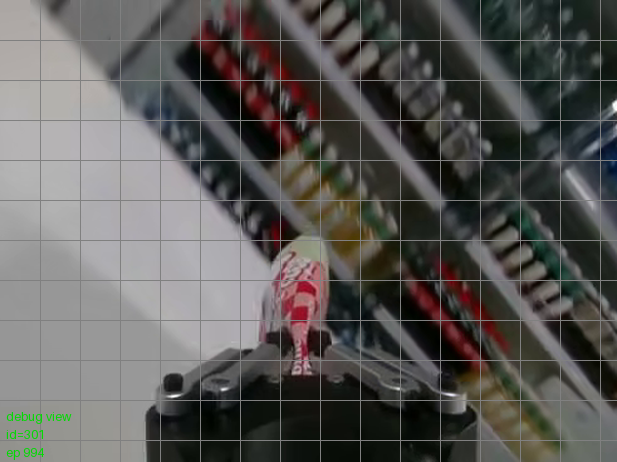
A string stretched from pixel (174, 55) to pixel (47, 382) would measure 3.8 feet.
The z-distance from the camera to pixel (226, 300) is 1.4 feet.
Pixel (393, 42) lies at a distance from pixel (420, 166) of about 1.2 feet.
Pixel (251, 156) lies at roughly 4.0 feet from the camera.
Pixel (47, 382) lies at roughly 0.7 feet from the camera.
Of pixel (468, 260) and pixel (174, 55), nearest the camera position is pixel (174, 55).
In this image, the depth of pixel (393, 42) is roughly 3.9 feet.
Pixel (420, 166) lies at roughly 4.1 feet from the camera.
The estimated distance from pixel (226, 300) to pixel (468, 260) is 4.4 feet.
